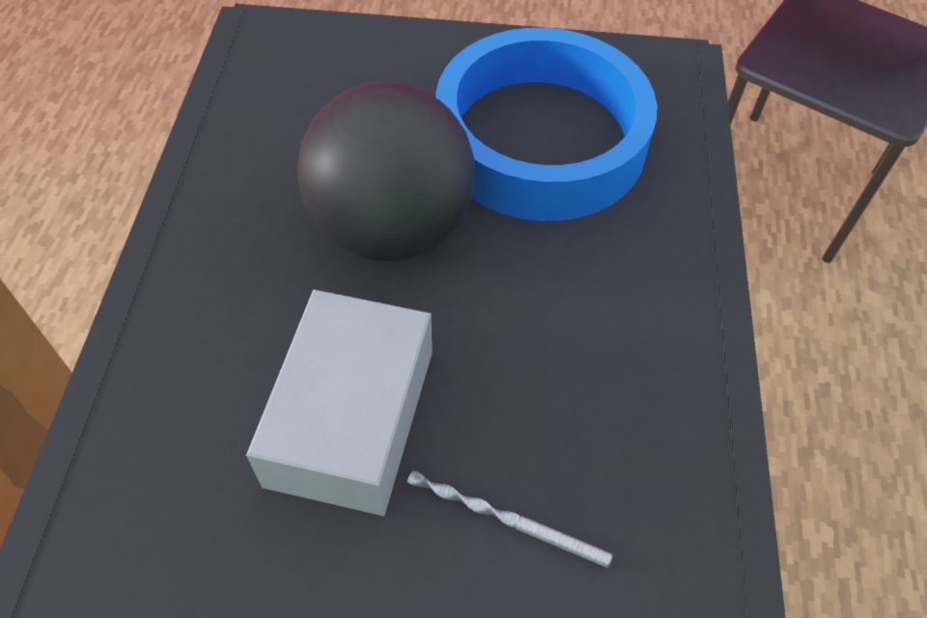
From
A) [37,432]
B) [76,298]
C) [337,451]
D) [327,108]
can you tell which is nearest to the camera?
[337,451]

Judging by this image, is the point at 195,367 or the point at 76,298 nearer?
the point at 195,367

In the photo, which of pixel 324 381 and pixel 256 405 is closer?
pixel 324 381

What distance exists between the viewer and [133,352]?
0.31 metres

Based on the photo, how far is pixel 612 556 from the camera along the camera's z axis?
0.27 m

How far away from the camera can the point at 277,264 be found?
1.092 ft

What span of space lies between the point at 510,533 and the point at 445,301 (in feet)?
0.31

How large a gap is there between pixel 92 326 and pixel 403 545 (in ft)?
0.48

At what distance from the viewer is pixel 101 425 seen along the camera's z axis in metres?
0.29

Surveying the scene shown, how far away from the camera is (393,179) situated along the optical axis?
284 millimetres

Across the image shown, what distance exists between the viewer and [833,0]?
2.10 m

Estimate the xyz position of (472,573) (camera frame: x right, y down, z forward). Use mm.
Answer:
(3, 84, 267)

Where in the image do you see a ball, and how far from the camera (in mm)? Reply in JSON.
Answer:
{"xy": [386, 171], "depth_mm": 283}

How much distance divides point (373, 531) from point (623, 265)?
144 millimetres

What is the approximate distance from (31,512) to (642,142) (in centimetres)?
26.2

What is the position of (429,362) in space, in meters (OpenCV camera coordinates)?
(-0.013, 0.020, 0.308)

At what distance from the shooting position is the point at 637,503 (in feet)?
0.92

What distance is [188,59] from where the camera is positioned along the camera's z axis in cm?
262.0
